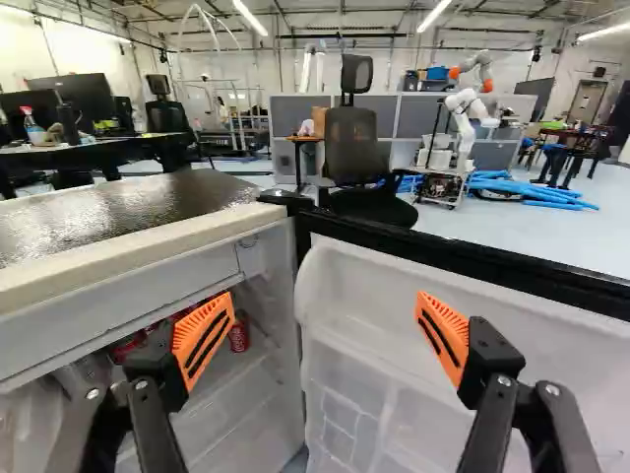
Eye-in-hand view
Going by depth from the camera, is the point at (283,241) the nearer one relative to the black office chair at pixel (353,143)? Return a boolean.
true
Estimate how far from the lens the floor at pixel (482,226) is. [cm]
The floor at pixel (482,226) sits about 224.7 centimetres away.
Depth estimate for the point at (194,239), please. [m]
Looks like 0.282 metres.
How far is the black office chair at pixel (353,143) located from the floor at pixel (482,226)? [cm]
It's about 162.8 centimetres.
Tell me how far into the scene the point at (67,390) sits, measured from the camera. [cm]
That's 42.8 centimetres.
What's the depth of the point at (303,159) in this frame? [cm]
Looks like 335.3 centimetres.
